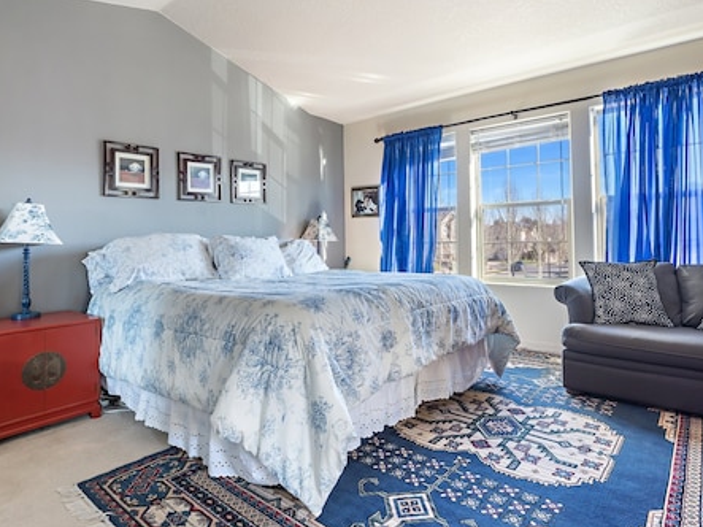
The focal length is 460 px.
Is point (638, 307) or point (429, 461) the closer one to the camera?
point (429, 461)

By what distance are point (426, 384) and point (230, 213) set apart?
7.83 feet

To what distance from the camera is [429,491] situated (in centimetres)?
196

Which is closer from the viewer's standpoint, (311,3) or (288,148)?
(311,3)

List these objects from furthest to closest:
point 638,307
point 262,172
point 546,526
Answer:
point 262,172
point 638,307
point 546,526

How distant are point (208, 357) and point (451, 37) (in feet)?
9.44

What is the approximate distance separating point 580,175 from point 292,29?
2696 millimetres

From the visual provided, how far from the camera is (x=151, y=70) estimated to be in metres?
3.52

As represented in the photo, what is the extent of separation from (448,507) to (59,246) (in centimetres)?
289

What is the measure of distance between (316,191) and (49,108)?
2687 mm

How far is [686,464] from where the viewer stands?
2.14 meters

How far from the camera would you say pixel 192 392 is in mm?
2208

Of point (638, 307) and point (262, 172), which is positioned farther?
point (262, 172)

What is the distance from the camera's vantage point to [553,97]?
3.99 metres

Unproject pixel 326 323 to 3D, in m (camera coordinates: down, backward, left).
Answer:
(0.25, -2.01, 0.11)

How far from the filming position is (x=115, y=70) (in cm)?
332

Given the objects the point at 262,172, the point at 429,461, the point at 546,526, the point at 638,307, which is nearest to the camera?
the point at 546,526

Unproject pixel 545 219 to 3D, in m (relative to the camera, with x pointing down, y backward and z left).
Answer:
(-0.41, -4.17, -1.78)

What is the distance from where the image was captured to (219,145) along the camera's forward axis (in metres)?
4.04

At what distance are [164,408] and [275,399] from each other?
98cm

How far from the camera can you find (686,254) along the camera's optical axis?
332 cm

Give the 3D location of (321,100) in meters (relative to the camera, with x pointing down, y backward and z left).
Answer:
(-1.73, -4.73, 0.32)

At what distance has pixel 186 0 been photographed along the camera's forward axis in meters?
3.29
